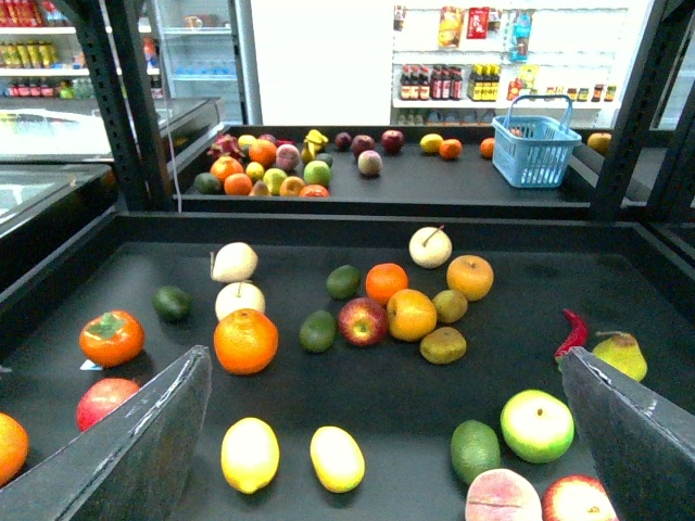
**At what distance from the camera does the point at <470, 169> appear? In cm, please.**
150.6

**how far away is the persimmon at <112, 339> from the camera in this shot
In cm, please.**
64.4

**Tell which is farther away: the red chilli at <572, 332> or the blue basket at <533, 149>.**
blue basket

